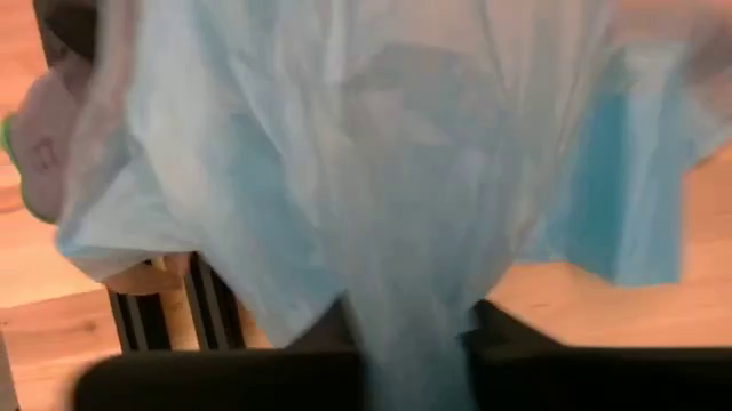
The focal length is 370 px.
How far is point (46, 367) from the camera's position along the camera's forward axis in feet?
0.898

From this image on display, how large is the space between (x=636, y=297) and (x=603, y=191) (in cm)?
6.8

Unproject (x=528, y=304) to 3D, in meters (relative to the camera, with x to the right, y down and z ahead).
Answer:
(0.097, 0.058, 0.223)

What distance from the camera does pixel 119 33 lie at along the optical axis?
0.655 ft

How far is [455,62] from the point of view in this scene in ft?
0.657

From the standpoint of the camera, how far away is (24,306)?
0.274 m

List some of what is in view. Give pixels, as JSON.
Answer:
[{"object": "blue bag", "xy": [378, 171]}]

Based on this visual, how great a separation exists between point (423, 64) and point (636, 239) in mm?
148

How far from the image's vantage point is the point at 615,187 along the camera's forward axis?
0.654ft

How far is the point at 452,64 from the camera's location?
0.200 meters

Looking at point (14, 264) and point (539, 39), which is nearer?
point (539, 39)

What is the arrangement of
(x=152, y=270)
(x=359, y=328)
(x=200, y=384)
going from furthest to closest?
(x=152, y=270)
(x=359, y=328)
(x=200, y=384)

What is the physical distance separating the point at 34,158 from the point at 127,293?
9.8 cm

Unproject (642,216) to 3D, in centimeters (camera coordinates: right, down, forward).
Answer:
(14.7, 0.4, 19.8)

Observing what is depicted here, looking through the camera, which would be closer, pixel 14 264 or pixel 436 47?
pixel 436 47

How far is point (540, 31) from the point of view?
0.210 metres

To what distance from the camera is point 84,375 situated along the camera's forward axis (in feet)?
0.114

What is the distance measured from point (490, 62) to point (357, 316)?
185mm
